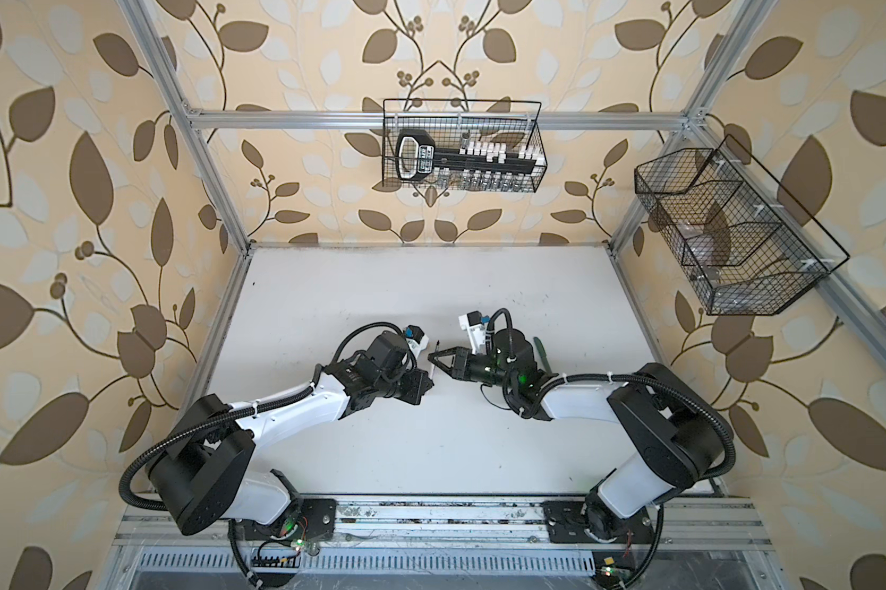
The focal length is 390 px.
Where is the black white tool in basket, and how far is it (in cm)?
(417, 155), 84.7 cm
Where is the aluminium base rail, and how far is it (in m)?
(376, 536), 0.738 m
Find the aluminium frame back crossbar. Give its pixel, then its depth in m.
(191, 118), 0.923 m
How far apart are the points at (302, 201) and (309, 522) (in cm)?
80.3
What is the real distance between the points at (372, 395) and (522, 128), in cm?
70.7
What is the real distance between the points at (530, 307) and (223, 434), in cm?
83.6
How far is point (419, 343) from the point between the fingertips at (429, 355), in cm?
9.2
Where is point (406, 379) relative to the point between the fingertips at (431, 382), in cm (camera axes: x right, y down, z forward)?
-5.4, -3.1, -10.0
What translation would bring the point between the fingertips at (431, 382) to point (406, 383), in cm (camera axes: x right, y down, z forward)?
-5.4, -2.4, -10.4
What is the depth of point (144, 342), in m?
0.817
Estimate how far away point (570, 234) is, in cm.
122.1
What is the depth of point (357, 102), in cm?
91.6
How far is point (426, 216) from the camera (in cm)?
117.5
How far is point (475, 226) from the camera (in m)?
1.207
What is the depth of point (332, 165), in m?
1.040
